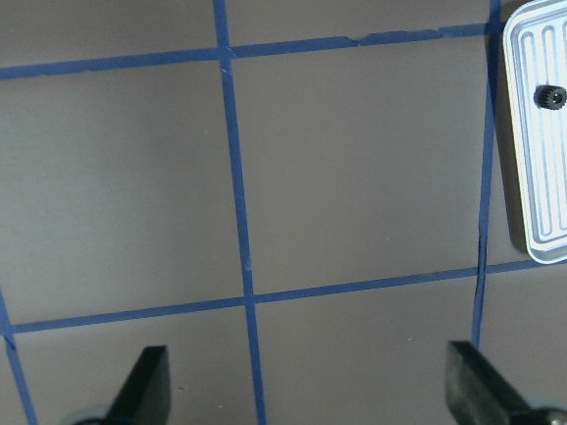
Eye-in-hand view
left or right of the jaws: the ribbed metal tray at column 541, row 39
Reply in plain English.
With the gripper as reference, the ribbed metal tray at column 541, row 39 sits to the right.

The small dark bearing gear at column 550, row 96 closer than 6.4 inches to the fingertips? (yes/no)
No.

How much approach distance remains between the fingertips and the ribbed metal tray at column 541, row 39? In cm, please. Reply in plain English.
In the pointing direction, the distance still to close between the jaws and the ribbed metal tray at column 541, row 39 is 26.4 centimetres.

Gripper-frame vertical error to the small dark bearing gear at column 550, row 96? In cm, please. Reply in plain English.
The TCP, moving up or down in the gripper frame to center on the small dark bearing gear at column 550, row 96, needs to go 11.9 centimetres up.

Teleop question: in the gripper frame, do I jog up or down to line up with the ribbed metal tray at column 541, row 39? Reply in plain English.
In the end effector's frame, the vertical direction toward the ribbed metal tray at column 541, row 39 is up.

